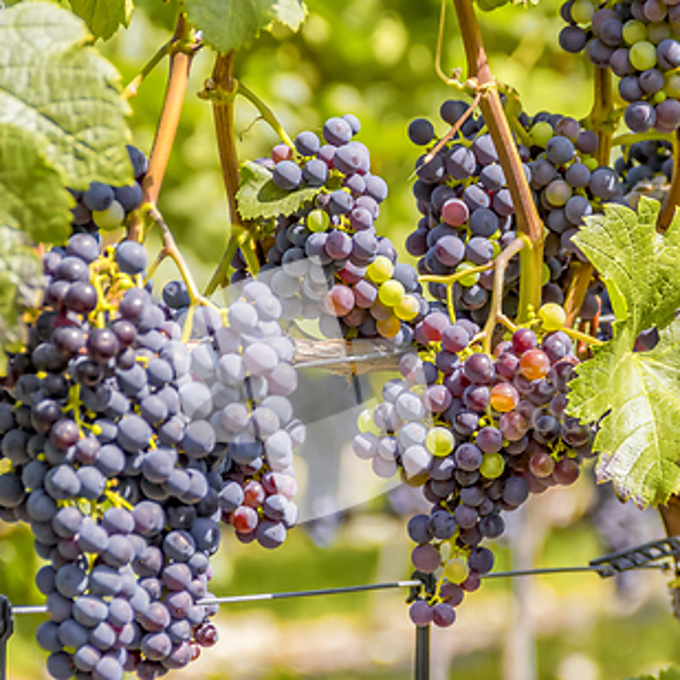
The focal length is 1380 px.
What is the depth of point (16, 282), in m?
0.526
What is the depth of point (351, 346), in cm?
63.3
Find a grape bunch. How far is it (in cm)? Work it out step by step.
Pixel: (106, 472)
Opposite edges: (80, 234), (137, 674)
Span in the image = √((137 - 80)² + (674 - 234)²) = 444 px
Actual span ≈ 18.2 cm
Distance from the camera = focal length × actual span / span in the image = 1380 × 18.2 / 444 = 56.6 cm
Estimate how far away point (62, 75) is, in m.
0.535
